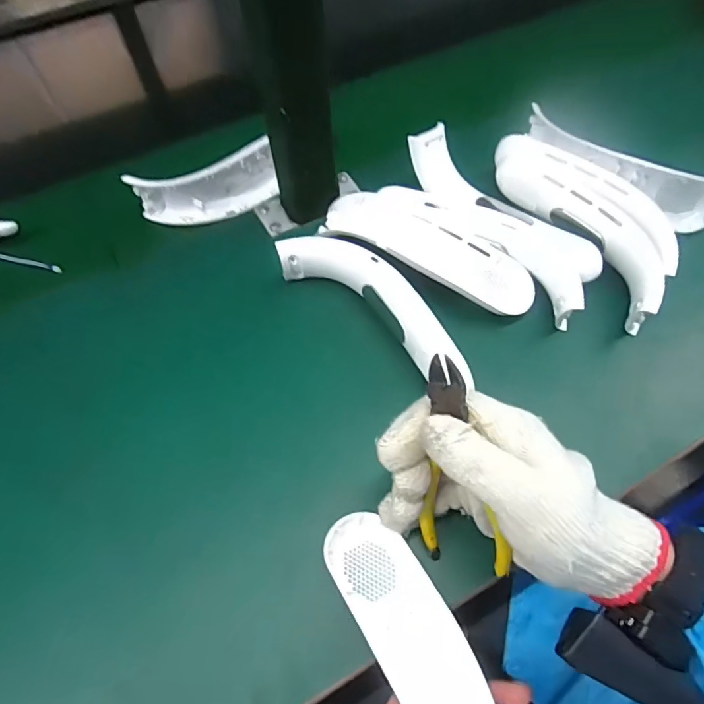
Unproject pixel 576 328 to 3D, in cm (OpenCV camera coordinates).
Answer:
(19.5, -1.9, 42.0)

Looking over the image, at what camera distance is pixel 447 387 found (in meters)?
0.26

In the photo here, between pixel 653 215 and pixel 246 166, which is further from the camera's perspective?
pixel 246 166

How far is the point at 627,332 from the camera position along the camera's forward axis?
41.7 cm

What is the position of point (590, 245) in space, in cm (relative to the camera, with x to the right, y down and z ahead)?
(20.5, -9.0, 42.1)

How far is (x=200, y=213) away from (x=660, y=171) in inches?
16.97

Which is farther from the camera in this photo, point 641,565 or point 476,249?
point 476,249

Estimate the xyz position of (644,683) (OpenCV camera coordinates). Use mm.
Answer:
(148, 167, 228)

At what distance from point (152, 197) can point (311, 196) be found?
155 mm

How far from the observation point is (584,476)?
0.26 metres

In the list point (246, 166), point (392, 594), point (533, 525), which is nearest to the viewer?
point (533, 525)

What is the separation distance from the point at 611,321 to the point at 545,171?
14.6 cm

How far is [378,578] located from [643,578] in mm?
161

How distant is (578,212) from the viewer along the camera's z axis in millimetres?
437

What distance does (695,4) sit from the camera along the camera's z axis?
670 millimetres

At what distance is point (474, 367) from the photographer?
0.41 m

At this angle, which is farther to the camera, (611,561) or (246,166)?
(246,166)

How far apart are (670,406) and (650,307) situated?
82 millimetres

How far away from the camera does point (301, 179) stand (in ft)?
1.44

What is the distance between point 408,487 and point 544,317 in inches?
8.68

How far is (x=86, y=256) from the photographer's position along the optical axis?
49.5 cm

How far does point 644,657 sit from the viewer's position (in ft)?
0.75

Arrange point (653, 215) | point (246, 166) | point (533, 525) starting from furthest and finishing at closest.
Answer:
point (246, 166)
point (653, 215)
point (533, 525)
